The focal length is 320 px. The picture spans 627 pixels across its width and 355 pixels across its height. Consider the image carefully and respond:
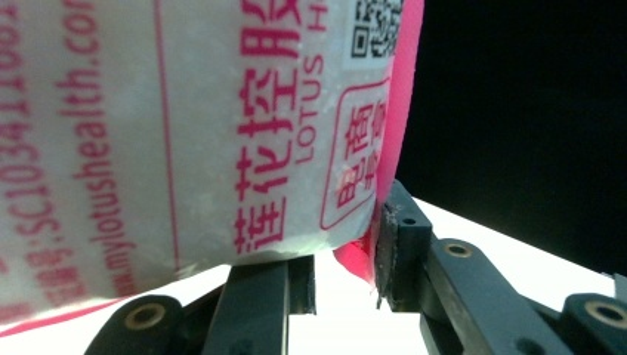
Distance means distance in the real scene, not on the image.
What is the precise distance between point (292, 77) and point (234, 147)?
0.56 inches

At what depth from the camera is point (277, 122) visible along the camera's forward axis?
0.053 m

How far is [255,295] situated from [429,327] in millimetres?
41

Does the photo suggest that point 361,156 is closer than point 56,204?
No

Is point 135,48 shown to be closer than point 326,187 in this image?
Yes

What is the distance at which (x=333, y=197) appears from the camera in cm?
6.7

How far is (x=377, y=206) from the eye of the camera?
83 mm

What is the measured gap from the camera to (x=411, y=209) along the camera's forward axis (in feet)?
0.265

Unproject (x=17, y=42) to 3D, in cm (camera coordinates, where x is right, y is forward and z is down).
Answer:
(-3.4, 3.7, -1.6)

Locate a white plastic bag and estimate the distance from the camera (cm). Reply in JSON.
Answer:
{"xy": [184, 126], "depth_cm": 4.7}

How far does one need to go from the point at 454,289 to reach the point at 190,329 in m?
0.051

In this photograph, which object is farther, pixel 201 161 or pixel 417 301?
pixel 417 301

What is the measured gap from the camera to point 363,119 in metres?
0.062

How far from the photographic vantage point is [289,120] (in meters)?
0.054

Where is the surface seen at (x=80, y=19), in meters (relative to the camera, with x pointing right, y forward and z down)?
(-0.027, 0.037, -0.019)

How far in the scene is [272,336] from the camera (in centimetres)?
5.1

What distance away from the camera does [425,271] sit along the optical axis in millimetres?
75
